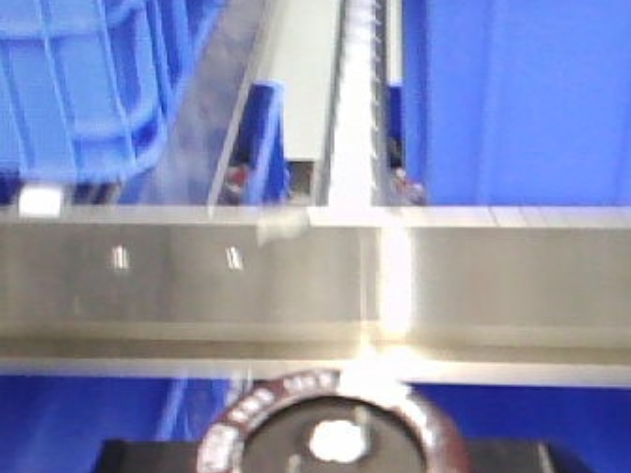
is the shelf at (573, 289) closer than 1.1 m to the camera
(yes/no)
Yes
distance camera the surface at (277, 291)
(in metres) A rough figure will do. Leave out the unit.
0.48
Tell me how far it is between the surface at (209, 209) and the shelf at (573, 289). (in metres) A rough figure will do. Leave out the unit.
0.19
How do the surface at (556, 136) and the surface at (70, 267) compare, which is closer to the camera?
surface at (556, 136)
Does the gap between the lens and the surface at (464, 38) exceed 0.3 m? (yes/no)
Yes
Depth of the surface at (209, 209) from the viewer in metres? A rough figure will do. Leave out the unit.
0.48
